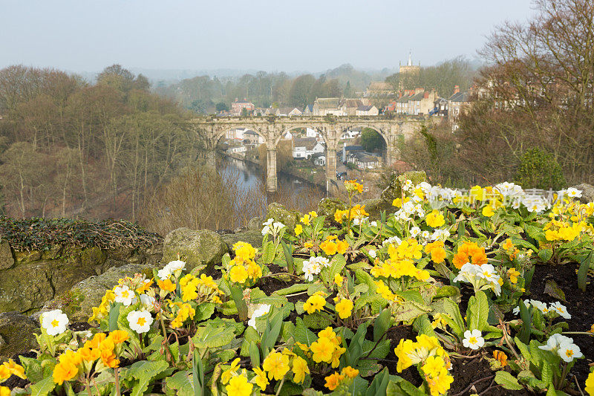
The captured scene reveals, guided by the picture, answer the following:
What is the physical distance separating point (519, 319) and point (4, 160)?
30.1 m

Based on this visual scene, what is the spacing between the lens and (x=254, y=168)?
57281 mm

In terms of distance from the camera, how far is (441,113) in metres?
52.5

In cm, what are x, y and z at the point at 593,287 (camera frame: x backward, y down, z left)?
(-297, 69, -229)

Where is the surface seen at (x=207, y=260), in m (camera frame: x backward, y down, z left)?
(-3.93, 0.64, 0.92)

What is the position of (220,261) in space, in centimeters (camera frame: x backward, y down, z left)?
(-411, 68, 82)

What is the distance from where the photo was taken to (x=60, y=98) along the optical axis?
34250 millimetres

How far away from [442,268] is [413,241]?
457mm

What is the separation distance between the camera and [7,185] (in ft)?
73.7

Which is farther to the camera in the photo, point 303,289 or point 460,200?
point 460,200

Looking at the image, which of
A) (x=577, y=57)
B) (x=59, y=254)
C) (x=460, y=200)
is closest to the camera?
(x=460, y=200)

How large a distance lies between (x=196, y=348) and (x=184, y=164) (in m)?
32.3

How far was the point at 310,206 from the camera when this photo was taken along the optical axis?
51.6 ft

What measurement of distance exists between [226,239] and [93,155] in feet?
109

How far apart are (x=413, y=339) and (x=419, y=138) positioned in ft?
87.4

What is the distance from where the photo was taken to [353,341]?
211 cm

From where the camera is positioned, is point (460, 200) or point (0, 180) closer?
point (460, 200)

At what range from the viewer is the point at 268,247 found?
357cm

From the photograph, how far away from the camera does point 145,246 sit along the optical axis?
7188 millimetres

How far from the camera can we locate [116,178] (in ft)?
99.7

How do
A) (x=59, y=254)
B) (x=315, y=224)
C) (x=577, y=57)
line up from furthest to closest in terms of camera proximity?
(x=577, y=57) > (x=59, y=254) > (x=315, y=224)

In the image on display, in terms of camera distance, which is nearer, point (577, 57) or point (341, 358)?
point (341, 358)

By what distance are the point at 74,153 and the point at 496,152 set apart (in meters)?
26.1
